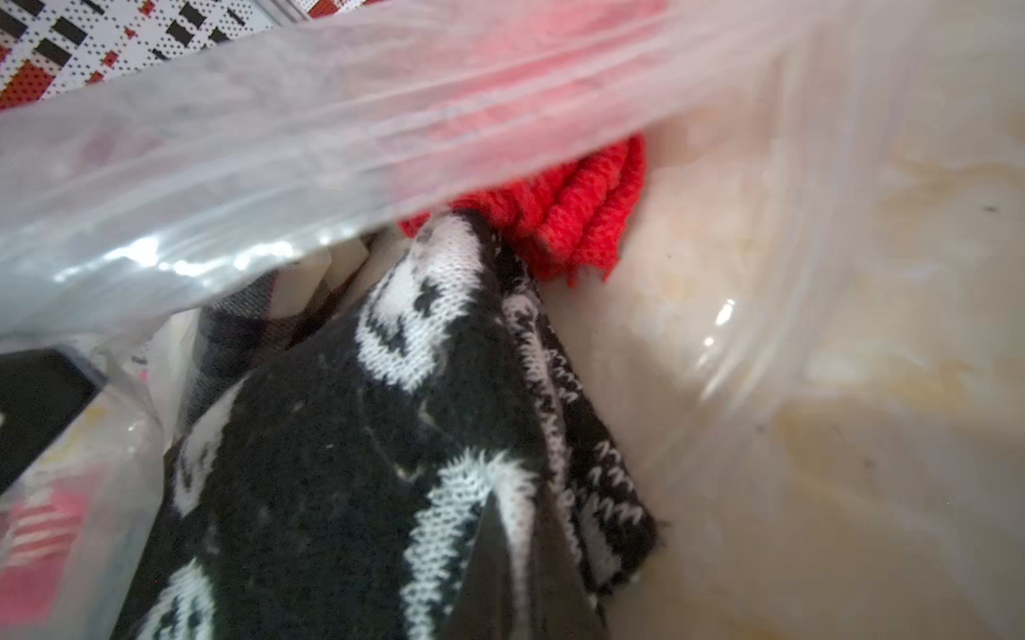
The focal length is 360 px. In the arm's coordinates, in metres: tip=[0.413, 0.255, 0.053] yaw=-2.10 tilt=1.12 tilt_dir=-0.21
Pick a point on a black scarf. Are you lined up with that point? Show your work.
Black scarf: pixel (332, 470)
Where the gripper would land, going straight down: (579, 529)
Offset right in the picture ≈ -0.059 m
Offset up in the picture ≈ 0.014 m
Picture right, in the arm's axes = (cos(yaw), sin(yaw)) = (cos(-2.10), sin(-2.10)) = (-0.505, -0.863)
Picture up, in the arm's axes = (-sin(yaw), cos(yaw)) = (0.863, -0.505)
Move = offset right · picture right + offset up · picture up = -0.059 · (-0.505, -0.863) + 0.014 · (0.863, -0.505) = (0.042, 0.044) m
New position = tip + move = (0.413, 0.255) + (0.042, 0.044) = (0.455, 0.299) m
Length of the move = √(0.042² + 0.044²) = 0.061 m
Lined up (within 0.02 m)? 0.061 ≥ 0.02, so no
